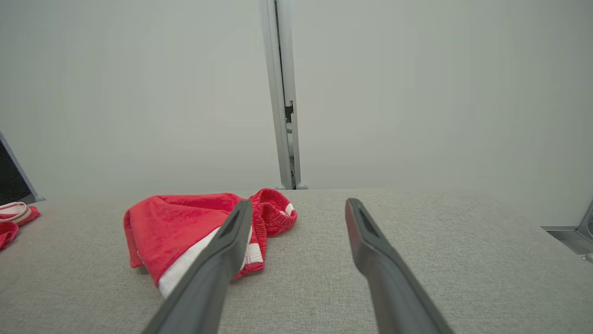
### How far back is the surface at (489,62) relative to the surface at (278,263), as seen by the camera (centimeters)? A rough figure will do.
30

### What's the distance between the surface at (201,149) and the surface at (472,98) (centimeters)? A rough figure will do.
78

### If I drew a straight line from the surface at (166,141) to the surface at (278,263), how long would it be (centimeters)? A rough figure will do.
61

